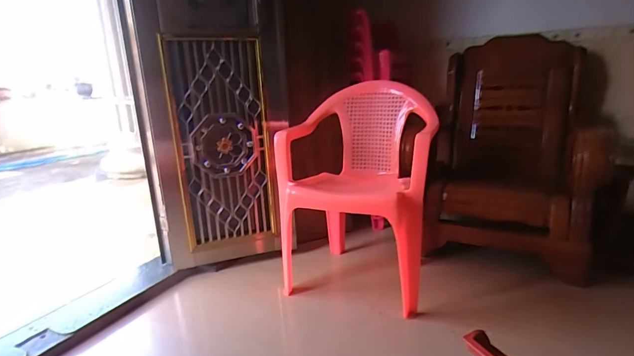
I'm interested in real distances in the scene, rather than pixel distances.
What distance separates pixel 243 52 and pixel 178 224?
699 millimetres

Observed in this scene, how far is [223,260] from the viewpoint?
5.118ft

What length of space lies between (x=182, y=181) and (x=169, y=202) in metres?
0.103

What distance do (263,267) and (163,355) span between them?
18.72 inches

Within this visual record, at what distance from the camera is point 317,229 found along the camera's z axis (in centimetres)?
173.8

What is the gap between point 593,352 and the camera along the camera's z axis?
1158mm

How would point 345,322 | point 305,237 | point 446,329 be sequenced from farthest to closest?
point 305,237 > point 345,322 > point 446,329

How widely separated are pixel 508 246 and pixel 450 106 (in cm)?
71.7

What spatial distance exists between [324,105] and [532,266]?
0.984 metres

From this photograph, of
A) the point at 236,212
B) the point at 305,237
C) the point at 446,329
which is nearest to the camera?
the point at 446,329

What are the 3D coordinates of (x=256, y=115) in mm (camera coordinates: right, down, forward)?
(-227, -234, 1422)

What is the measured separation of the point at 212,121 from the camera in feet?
4.579

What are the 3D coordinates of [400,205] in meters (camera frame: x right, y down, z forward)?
(0.248, 0.083, 1.109)

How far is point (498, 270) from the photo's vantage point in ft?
4.613

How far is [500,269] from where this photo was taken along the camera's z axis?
140.3 centimetres

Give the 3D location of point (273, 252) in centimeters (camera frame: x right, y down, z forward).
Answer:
(-18.3, 31.7, 159.1)

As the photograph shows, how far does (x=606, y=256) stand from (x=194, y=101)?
1.572m

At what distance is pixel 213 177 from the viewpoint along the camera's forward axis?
4.804 feet

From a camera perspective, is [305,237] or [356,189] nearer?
[356,189]

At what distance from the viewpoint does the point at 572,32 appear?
1541 millimetres

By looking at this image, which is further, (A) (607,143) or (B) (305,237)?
(B) (305,237)

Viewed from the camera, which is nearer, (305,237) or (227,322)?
(227,322)

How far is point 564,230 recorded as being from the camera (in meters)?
1.254
